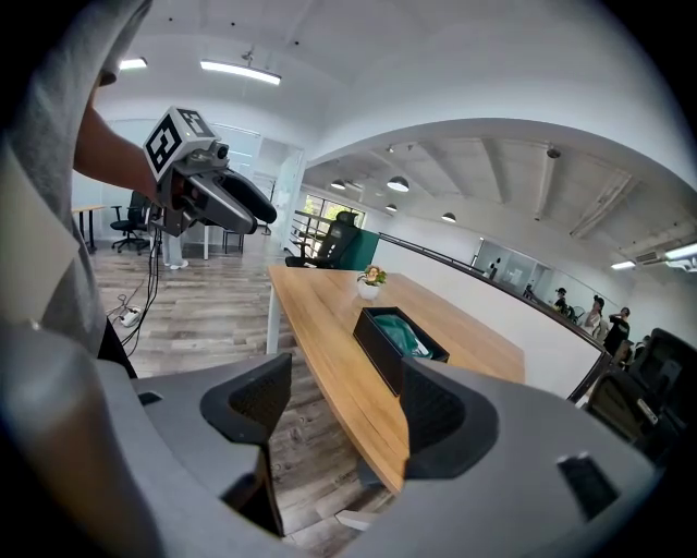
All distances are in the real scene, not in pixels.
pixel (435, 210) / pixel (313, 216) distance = 18.4 feet.
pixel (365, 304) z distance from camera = 2.1 feet.
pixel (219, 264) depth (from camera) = 7.1 feet.
